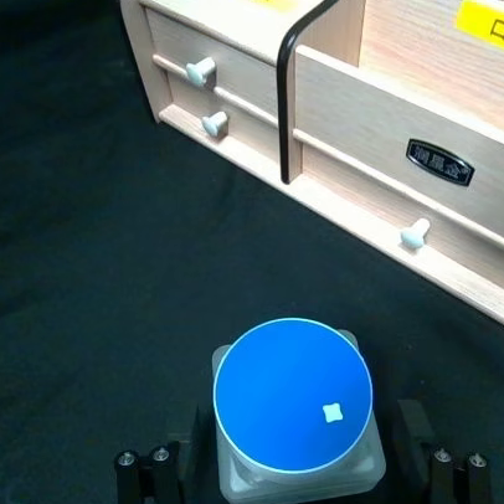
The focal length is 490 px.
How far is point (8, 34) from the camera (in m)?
0.397
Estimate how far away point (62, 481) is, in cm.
20.3
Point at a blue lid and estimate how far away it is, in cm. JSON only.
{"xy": [293, 384], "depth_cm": 16.4}
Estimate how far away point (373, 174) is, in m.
0.236
